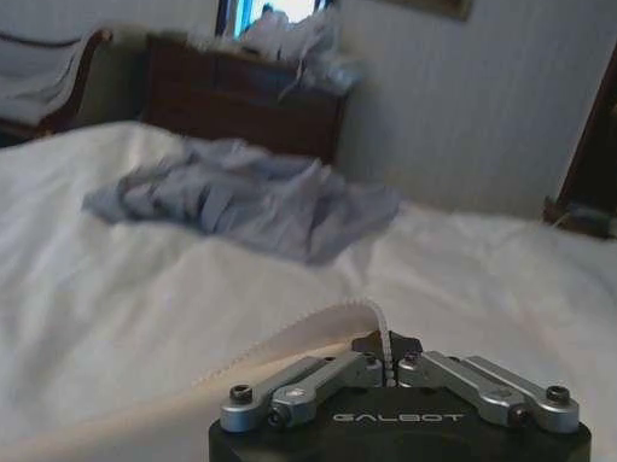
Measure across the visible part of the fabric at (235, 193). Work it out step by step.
True span ≈ 54.8 cm
Edges: (131, 172), (386, 224)
Apparent span = √((386 − 131)² + (224 − 172)²) = 260 px
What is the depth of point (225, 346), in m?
0.505
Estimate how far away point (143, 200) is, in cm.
76.1
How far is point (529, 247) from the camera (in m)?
1.046
